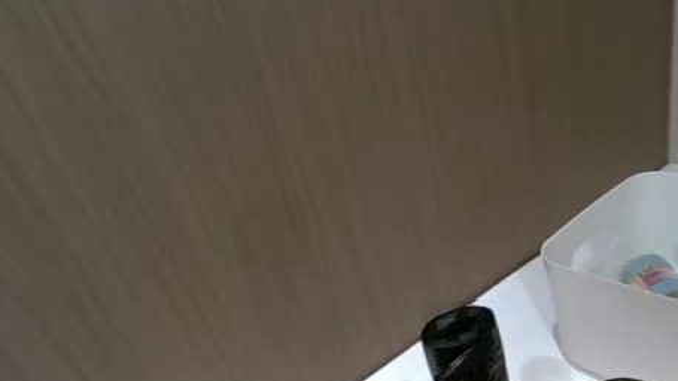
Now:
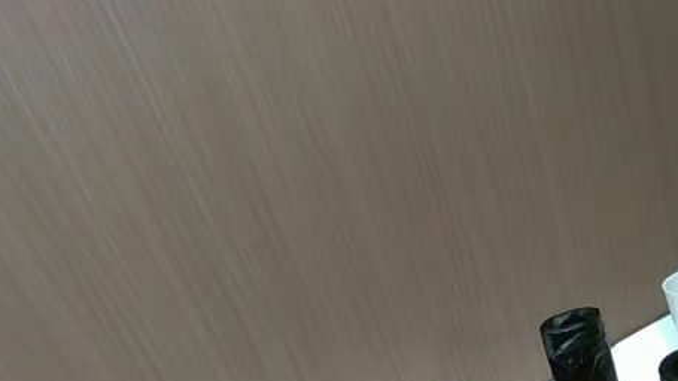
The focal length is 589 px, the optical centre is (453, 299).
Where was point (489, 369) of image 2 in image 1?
[341, 343]
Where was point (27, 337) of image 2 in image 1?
out of view
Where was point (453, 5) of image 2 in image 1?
out of view
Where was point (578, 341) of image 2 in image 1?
[471, 357]
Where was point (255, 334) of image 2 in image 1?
[14, 343]
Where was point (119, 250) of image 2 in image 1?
out of view
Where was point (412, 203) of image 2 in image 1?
[236, 149]
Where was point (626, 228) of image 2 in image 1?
[491, 171]
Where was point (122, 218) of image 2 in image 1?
out of view
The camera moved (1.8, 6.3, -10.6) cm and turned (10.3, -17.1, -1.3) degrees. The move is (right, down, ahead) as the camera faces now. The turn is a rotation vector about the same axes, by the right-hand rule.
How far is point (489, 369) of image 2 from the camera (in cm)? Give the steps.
In image 1: (341, 343)
Lens distortion: small
With the camera's turn undone = (341, 343) rotated by (-10.3, 17.1, 1.3) degrees = (516, 451)
Disparity in y = 451 - 369 = 82 px
Pixels from centre = 451 - 299 = 152 px
Depth = (focal length × move down - pixels from centre × move ahead) / disparity = (589 × 6.3 - 152 × (-10.6)) / 82 = (3710.7 - (-1611.2)) / 82 = 5321.9 / 82 = 64.9 cm
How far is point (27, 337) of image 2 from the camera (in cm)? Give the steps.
In image 1: out of view, so can't triangulate
Estimated depth ≈ 45.0 cm
